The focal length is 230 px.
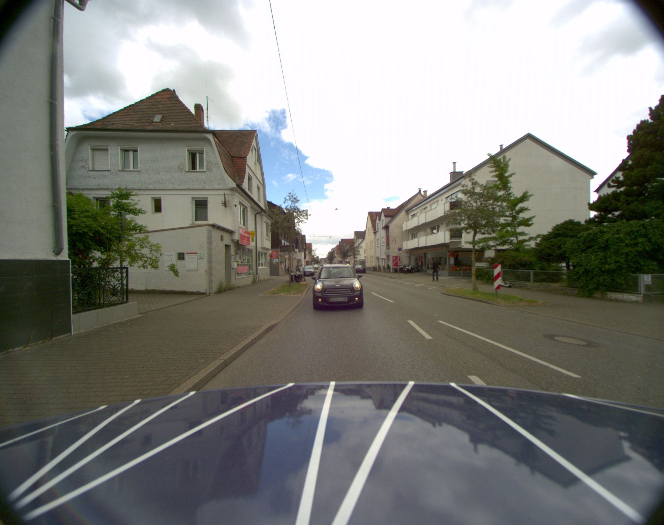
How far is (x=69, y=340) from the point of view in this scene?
4831 mm

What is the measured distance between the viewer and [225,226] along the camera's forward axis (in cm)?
1381

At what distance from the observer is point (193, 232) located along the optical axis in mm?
11313

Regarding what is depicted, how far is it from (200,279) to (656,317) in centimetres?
1656

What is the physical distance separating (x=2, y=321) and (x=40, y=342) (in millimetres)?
711

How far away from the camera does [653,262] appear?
26.8 feet

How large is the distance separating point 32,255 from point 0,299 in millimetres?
861

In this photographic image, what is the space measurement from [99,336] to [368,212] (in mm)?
47495

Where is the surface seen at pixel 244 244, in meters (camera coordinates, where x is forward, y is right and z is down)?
(15.33, -5.85, -1.36)

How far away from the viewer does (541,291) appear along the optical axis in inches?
441

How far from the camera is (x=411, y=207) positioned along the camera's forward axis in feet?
115

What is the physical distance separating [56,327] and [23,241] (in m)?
1.71

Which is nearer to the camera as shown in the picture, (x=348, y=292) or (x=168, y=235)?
(x=348, y=292)

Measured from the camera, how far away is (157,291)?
455 inches

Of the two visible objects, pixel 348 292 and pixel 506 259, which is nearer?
pixel 348 292

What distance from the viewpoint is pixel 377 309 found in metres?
8.29

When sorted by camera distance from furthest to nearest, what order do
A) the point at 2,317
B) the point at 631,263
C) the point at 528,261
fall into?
the point at 528,261 > the point at 631,263 > the point at 2,317

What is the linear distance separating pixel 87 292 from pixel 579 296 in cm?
1662

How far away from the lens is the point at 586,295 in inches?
362

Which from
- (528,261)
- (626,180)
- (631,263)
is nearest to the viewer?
(631,263)

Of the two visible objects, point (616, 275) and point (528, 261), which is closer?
point (616, 275)

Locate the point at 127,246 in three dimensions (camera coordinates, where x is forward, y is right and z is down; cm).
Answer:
(682, -602, -55)

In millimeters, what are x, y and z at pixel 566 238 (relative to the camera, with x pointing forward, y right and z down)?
(10482, 10461, -1217)
